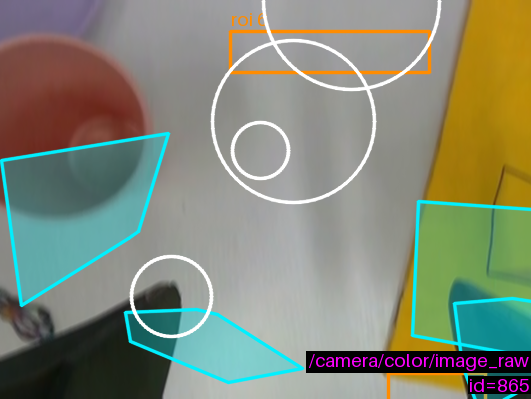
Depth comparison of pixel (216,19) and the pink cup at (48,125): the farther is pixel (216,19).
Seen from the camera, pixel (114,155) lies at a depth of 35.4 cm.
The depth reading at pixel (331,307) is 36.9 cm.
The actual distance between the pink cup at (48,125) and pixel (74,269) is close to 10.6 cm.
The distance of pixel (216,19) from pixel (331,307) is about 23.7 cm.
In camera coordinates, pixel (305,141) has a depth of 36.9 cm.
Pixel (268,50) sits 36.7 cm from the camera.
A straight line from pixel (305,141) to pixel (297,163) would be 1.9 cm long.
